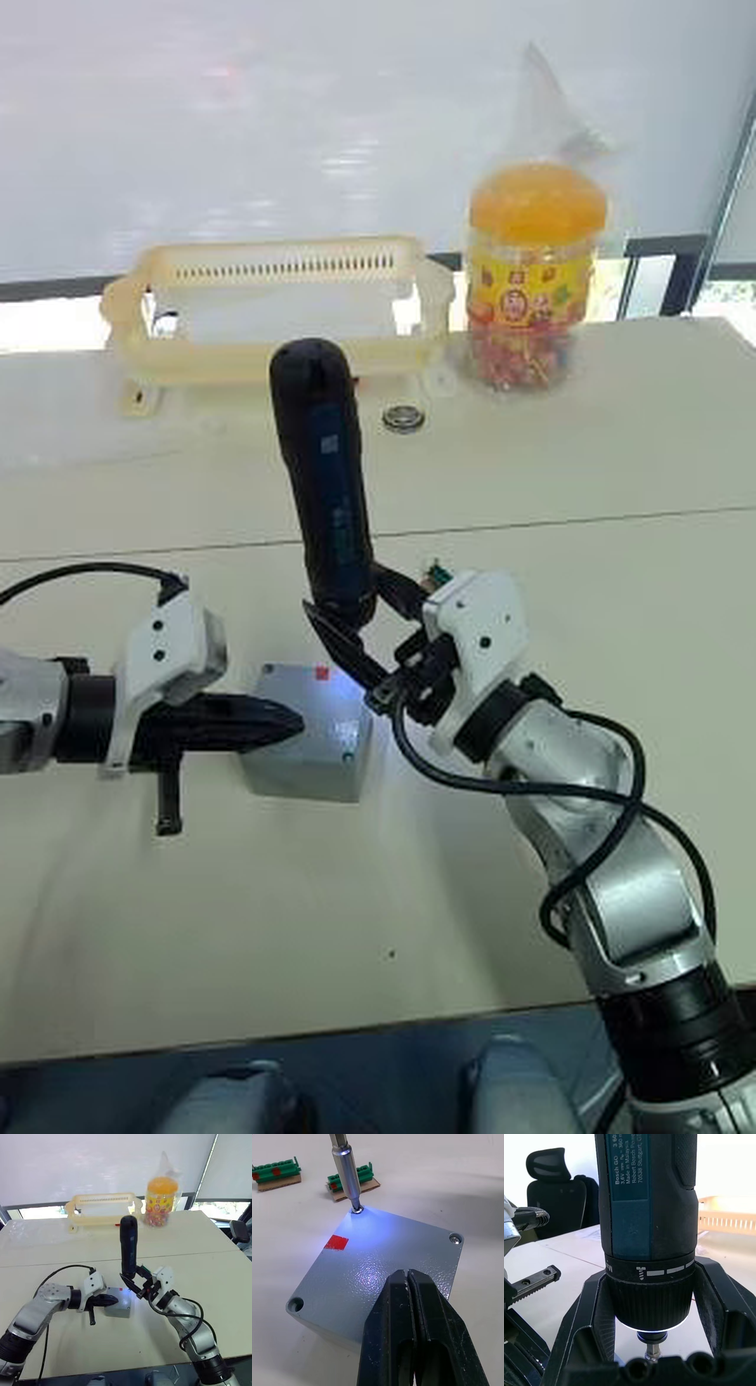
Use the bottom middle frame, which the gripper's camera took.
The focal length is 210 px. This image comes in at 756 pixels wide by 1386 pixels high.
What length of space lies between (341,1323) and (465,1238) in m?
0.111

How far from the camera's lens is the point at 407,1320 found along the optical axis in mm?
61

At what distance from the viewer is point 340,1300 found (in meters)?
0.095

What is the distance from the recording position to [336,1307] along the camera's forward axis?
93 mm

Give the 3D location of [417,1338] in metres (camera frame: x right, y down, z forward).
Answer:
(0.011, 0.023, 0.059)

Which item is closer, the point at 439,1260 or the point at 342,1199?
the point at 439,1260

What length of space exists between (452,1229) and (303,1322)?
0.123 meters

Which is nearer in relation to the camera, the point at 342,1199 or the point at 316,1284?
the point at 316,1284

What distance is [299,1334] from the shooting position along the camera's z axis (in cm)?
11.6

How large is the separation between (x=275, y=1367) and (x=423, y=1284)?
9.2 centimetres

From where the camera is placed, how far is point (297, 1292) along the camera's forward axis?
0.322 feet

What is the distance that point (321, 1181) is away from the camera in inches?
7.75

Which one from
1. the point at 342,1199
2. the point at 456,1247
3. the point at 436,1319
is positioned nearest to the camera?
the point at 436,1319

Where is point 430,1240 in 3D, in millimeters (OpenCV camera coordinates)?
(28, -10, 111)

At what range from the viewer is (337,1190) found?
0.183 m

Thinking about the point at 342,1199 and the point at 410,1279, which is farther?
the point at 342,1199

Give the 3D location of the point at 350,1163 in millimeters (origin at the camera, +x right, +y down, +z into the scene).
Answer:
(-12, -41, 86)

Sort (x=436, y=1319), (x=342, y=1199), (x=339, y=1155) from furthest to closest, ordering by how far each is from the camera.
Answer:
(x=342, y=1199) → (x=339, y=1155) → (x=436, y=1319)

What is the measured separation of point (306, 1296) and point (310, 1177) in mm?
146

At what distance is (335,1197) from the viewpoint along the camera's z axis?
7.17 inches

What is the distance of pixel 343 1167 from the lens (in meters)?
0.087
